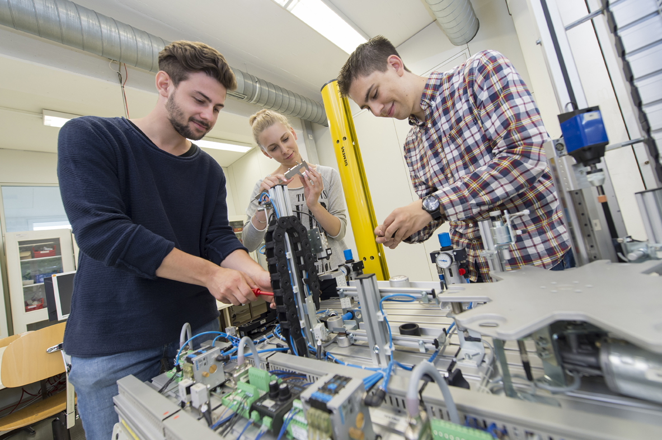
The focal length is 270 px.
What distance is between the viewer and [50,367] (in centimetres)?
210

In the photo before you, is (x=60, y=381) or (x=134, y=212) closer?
(x=134, y=212)

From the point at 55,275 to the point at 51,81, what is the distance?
1.97 metres

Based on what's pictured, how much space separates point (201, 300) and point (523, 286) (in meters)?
1.15

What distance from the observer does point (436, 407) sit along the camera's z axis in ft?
1.55

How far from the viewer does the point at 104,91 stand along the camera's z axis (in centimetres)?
262

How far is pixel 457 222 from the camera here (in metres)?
1.22

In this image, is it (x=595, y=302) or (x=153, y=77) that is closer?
(x=595, y=302)

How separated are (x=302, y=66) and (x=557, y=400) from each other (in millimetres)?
3793

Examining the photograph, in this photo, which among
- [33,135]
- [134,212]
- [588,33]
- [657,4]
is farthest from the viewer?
[33,135]

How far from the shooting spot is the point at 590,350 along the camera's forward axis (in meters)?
0.43

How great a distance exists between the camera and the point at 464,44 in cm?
283

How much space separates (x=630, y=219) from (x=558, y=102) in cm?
126

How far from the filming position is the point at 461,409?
1.47ft

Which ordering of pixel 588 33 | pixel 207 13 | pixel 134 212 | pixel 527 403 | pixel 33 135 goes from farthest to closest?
pixel 33 135
pixel 207 13
pixel 588 33
pixel 134 212
pixel 527 403

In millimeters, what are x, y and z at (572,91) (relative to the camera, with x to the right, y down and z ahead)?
(621, -331, 690)

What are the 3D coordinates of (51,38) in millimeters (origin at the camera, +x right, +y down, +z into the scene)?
(-2026, -1320, 1944)

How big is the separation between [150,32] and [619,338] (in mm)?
3679

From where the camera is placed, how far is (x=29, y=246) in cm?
312

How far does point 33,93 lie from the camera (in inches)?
97.1

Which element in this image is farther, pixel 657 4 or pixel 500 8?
pixel 500 8

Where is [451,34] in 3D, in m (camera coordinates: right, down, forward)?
(1.18, -1.81, 2.62)

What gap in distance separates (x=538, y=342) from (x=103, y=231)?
1.15 metres
